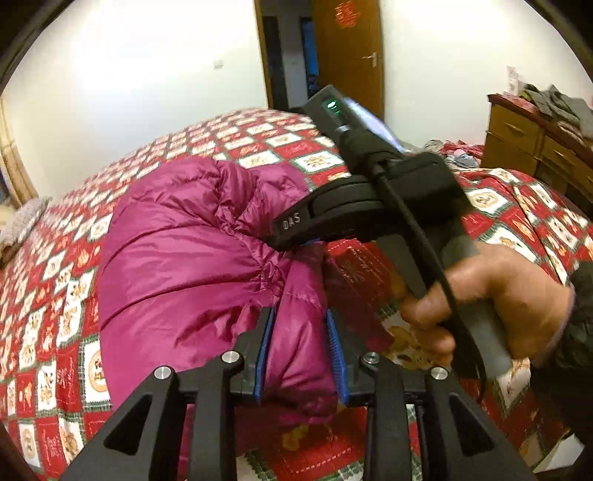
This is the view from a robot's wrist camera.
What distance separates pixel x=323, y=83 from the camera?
2018 millimetres
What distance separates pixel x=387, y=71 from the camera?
1392 millimetres
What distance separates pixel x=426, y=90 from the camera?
1208 millimetres
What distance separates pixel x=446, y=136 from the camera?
1304 millimetres
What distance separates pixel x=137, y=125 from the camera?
1205 millimetres
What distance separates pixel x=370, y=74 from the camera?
1510 millimetres
